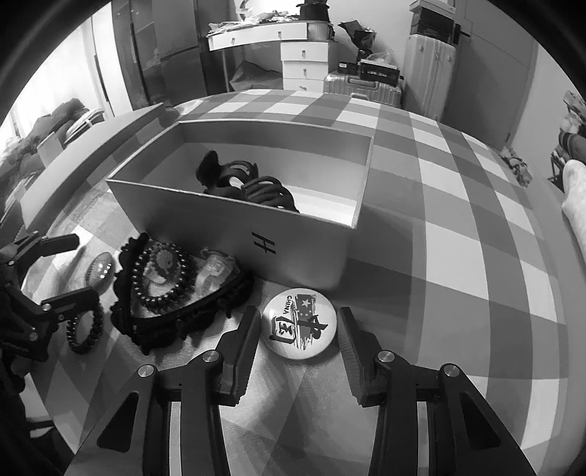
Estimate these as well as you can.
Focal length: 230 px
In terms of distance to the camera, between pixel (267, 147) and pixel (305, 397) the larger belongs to pixel (267, 147).
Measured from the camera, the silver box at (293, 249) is 10.9cm away.
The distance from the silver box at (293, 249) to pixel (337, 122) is 28.6cm.
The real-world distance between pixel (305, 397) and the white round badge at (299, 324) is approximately 4.1cm.
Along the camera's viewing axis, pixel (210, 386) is 6.1cm out.
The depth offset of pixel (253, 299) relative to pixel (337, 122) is -16.4cm.
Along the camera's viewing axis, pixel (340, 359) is 11.6cm out.
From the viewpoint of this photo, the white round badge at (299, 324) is 11.8cm away.
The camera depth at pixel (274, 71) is 152.0cm.
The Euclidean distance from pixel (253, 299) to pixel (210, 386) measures 7.9cm.
